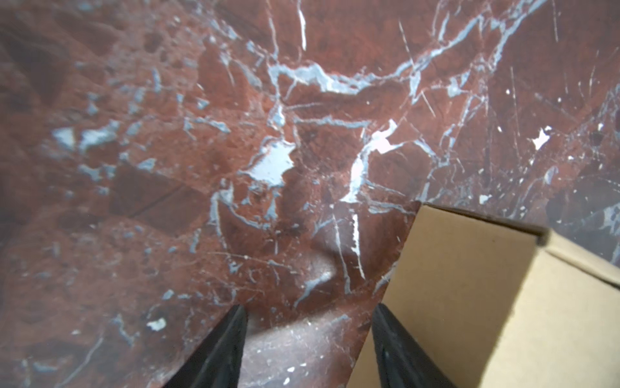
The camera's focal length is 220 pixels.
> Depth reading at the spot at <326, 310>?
11 cm
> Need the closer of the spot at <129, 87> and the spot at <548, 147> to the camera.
The spot at <129, 87>
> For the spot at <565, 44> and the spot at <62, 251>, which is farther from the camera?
The spot at <565, 44>
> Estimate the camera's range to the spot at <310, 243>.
10 cm
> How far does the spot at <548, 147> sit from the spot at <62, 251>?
24 cm
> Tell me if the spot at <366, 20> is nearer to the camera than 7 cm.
No
